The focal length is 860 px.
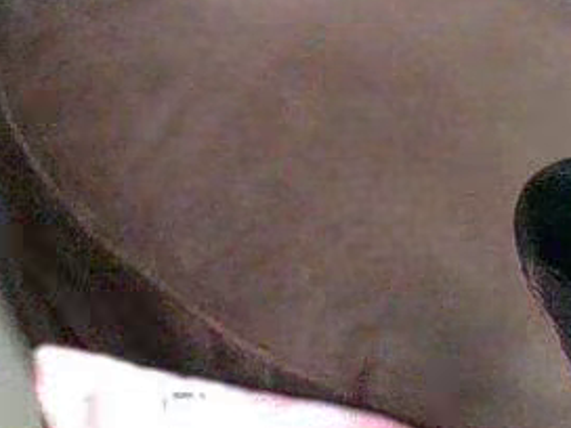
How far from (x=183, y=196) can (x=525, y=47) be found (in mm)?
269

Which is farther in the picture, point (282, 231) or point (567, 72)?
point (567, 72)

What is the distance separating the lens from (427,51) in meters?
0.57

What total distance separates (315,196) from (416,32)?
164 millimetres

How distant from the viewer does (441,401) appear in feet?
1.55

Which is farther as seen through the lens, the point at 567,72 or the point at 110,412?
the point at 567,72

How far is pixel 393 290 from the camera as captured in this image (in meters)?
0.47

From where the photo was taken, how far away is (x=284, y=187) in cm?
49.3

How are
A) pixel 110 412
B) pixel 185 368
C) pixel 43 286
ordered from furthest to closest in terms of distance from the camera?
pixel 43 286, pixel 185 368, pixel 110 412

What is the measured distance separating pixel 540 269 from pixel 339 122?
41.8cm

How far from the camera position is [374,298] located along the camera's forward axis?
473 millimetres

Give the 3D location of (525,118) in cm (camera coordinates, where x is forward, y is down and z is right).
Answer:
(54.6, -6.1, 15.0)

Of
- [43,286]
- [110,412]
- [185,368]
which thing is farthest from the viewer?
[43,286]

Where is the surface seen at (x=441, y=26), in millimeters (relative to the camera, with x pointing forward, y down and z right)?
(594, -131, 108)

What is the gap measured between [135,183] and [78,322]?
0.15 metres

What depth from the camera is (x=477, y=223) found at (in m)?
0.49

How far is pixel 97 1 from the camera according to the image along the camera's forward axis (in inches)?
22.82

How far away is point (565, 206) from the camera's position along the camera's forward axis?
100 millimetres

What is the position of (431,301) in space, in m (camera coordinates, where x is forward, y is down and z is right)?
(0.475, 0.046, 0.077)

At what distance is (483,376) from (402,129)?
14.9 centimetres

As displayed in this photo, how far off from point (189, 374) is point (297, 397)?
0.249 ft

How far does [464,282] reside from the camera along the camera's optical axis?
0.48m
